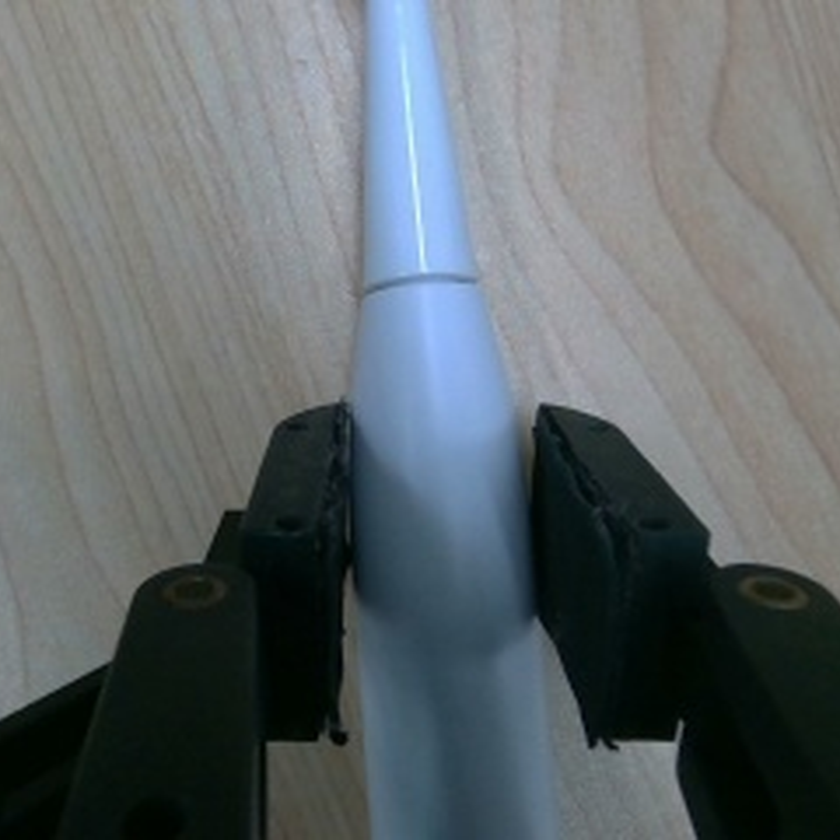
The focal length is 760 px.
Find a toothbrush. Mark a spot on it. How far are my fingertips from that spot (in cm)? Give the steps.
Where the fingertips would meet: pixel (436, 463), depth ~ 11.2 cm
Toothbrush: pixel (446, 642), depth ~ 8.7 cm
Forward = object depth - fingertip depth = 8.7 - 11.2 = -2.5 cm
Right of the fingertips ~ -0.1 cm
Down from the fingertips ~ 1.9 cm
Straight-line distance = sqrt(forward**2 + right**2 + down**2) = sqrt((-2.5)**2 + (-0.1)**2 + 1.9**2) = 3.1 cm
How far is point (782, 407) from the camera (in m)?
0.116
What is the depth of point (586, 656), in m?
0.080
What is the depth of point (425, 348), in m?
0.087
